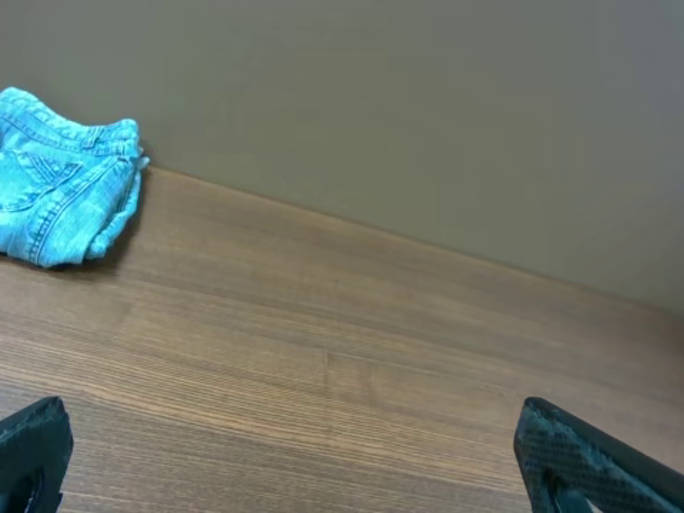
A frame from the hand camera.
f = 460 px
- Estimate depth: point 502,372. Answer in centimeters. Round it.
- 46 cm
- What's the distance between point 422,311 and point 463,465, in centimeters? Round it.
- 19 cm
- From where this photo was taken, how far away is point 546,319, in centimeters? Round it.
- 59 cm
